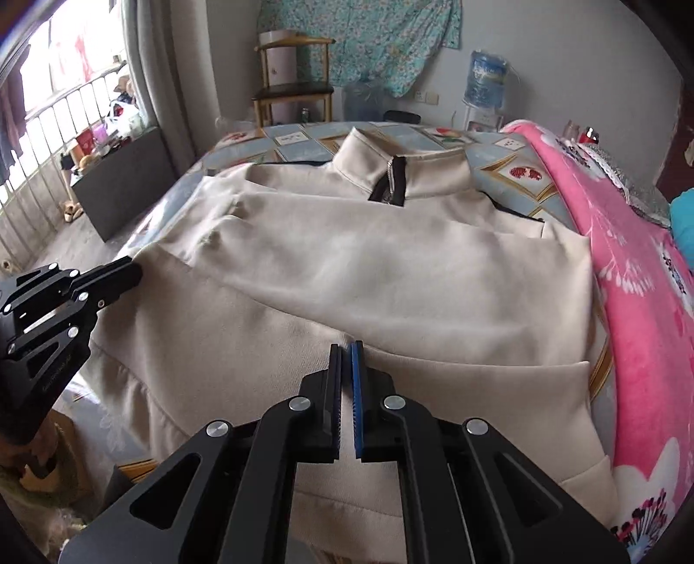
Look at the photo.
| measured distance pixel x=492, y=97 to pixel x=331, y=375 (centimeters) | 190.6 |
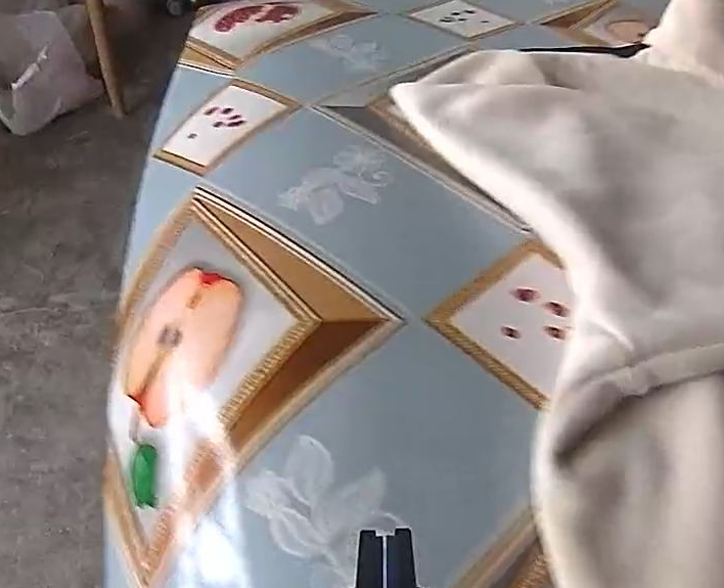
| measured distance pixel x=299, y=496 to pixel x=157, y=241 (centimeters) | 16.1 |
